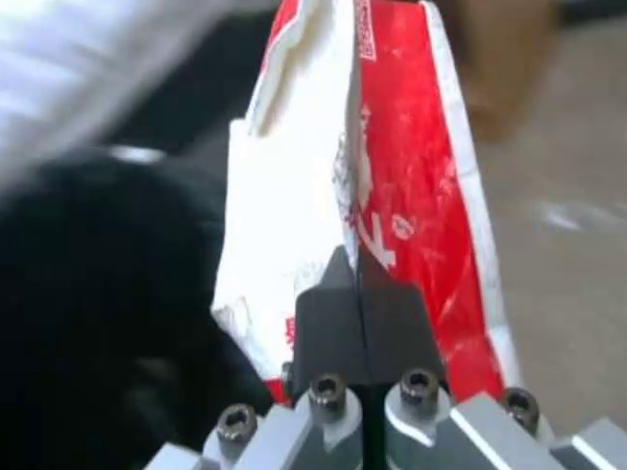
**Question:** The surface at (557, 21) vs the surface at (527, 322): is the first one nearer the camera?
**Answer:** No

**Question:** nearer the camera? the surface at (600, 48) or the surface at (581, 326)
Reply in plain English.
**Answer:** In the comparison between the surface at (600, 48) and the surface at (581, 326), the closer to the camera is the surface at (581, 326).

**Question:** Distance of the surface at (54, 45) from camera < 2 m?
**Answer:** Yes

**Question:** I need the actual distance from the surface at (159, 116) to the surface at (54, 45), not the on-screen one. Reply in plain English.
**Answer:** The estimated distance from the surface at (54, 45) to the surface at (159, 116) is 0.20 m.

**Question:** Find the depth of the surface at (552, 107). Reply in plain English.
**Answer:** The depth of the surface at (552, 107) is 0.81 m.

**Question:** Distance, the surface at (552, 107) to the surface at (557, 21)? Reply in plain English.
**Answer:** Measured in 3D, the distance from the surface at (552, 107) to the surface at (557, 21) is 0.22 m.

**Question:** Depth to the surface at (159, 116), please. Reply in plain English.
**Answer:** In this image, the depth of the surface at (159, 116) is roughly 0.85 m.

